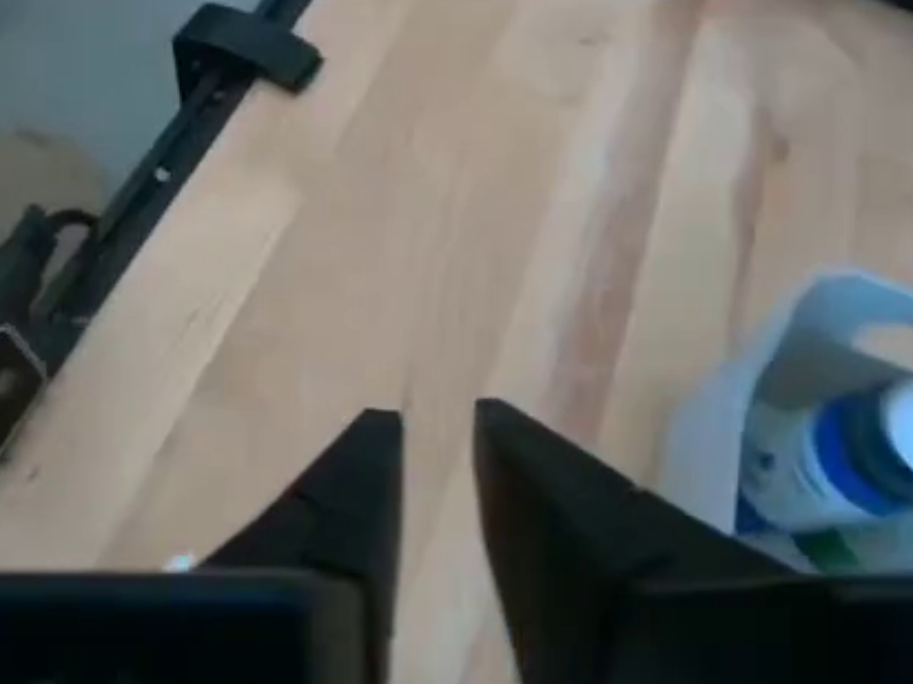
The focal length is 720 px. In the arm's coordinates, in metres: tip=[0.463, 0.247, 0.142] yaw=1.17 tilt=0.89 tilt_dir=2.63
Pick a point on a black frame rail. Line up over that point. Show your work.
Black frame rail: at (158, 175)
Spot straight below the gripper: (344, 575)
Error right in the picture ≈ -0.078 m
Error up in the picture ≈ 0.148 m
Picture right, in the arm's axes = (cos(yaw), sin(yaw)) = (cos(1.17), sin(1.17)) = (0.390, 0.921)
Picture up, in the arm's axes = (-sin(yaw), cos(yaw)) = (-0.921, 0.390)
Move = error right * picture right + error up * picture up = -0.078 * (0.390, 0.921) + 0.148 * (-0.921, 0.390) = (-0.167, -0.014) m
Goal = tip + move = (0.463, 0.247) + (-0.167, -0.014) = (0.296, 0.233) m
Distance to move = sqrt((-0.167)^2 + (-0.014)^2) = 0.168 m
Lined up already (within 0.02 m)? 0.168 >= 0.02, so no
